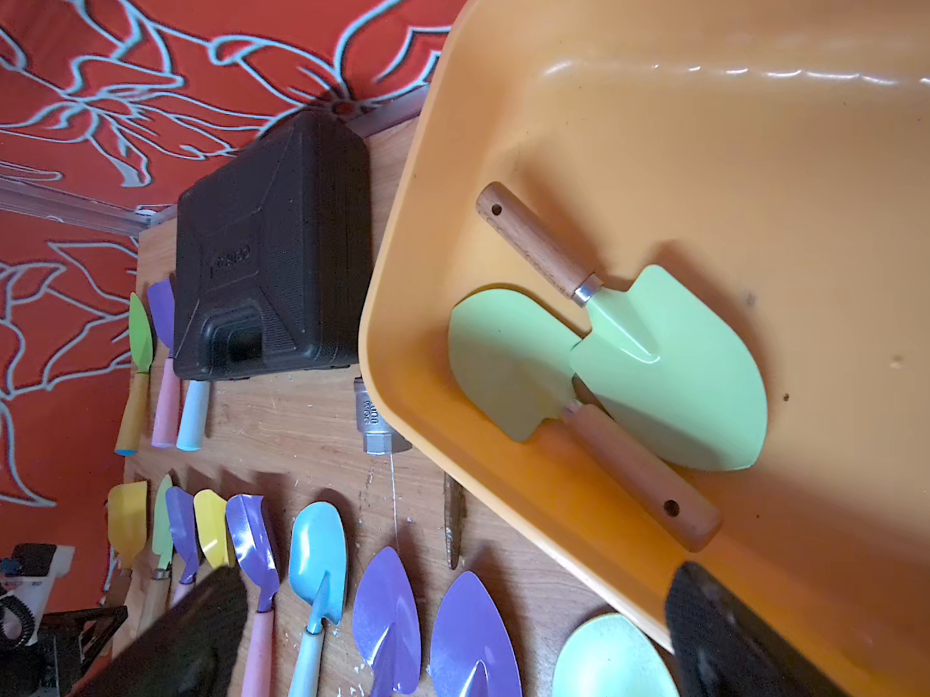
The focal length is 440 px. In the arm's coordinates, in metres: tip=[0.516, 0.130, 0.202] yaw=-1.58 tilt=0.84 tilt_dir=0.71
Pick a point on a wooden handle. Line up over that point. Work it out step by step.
Wooden handle: pixel (658, 487)
Where the gripper would land: (643, 484)
Offset right in the image ~ 0.007 m
Offset up in the image ~ 0.000 m
Image right, in the arm's axes = (cos(yaw), sin(yaw)) = (cos(-1.58), sin(-1.58)) = (-0.009, -1.000)
Image up, in the arm's axes = (-sin(yaw), cos(yaw)) = (1.000, -0.009)
Move = offset right * image right + offset up * image up = 0.007 * (-0.009, -1.000) + 0.000 * (1.000, -0.009) = (0.000, -0.007) m
Goal = tip + move = (0.516, 0.130) + (0.000, -0.007) = (0.516, 0.123) m
Length of the move = sqrt(0.000**2 + (-0.007)**2) = 0.007 m
Already lined up (within 0.02 m)? 0.007 < 0.02, so yes
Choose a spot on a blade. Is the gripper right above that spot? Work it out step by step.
Blade: pixel (513, 344)
Where the gripper would land: (643, 484)
Offset right in the image ~ -0.082 m
Offset up in the image ~ 0.070 m
Image right, in the arm's axes = (cos(yaw), sin(yaw)) = (cos(-1.58), sin(-1.58)) = (-0.009, -1.000)
Image up, in the arm's axes = (-sin(yaw), cos(yaw)) = (1.000, -0.009)
Move = offset right * image right + offset up * image up = -0.082 * (-0.009, -1.000) + 0.070 * (1.000, -0.009) = (0.071, 0.081) m
Goal = tip + move = (0.516, 0.130) + (0.071, 0.081) = (0.587, 0.211) m
Length of the move = sqrt(0.071**2 + 0.081**2) = 0.108 m
Lined up (within 0.02 m)? 0.108 >= 0.02, so no
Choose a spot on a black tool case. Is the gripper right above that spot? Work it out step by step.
Black tool case: pixel (270, 284)
Where the gripper would land: (643, 484)
Offset right in the image ~ -0.268 m
Offset up in the image ~ 0.121 m
Image right, in the arm's axes = (cos(yaw), sin(yaw)) = (cos(-1.58), sin(-1.58)) = (-0.009, -1.000)
Image up, in the arm's axes = (-sin(yaw), cos(yaw)) = (1.000, -0.009)
Move = offset right * image right + offset up * image up = -0.268 * (-0.009, -1.000) + 0.121 * (1.000, -0.009) = (0.123, 0.267) m
Goal = tip + move = (0.516, 0.130) + (0.123, 0.267) = (0.639, 0.397) m
Length of the move = sqrt(0.123**2 + 0.267**2) = 0.294 m
Lined up (within 0.02 m)? 0.294 >= 0.02, so no
